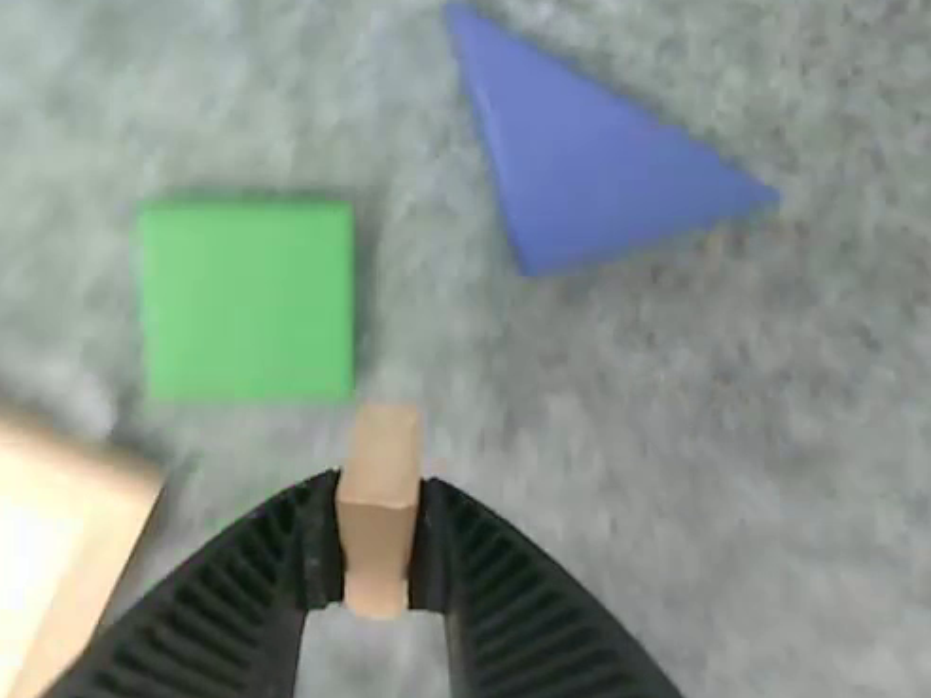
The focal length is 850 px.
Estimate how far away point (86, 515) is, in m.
0.16
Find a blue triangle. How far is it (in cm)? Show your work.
Location: (598, 178)
Edges: (519, 262), (616, 95)
Size in the image = √((616 − 519)² + (262 − 95)²) = 193 px
Actual size ≈ 3.2 cm
Distance from the camera = focal length × actual size / size in the image = 850 × 3.2 / 193 = 14.1 cm
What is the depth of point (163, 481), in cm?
16.4
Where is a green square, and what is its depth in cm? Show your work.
Location: (246, 277)
Edges: (142, 298), (352, 298)
Size in the image = 352 − 142 = 210 px
Actual size ≈ 3.6 cm
Distance from the camera = focal length × actual size / size in the image = 850 × 3.6 / 210 = 14.6 cm
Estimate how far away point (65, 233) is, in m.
0.15
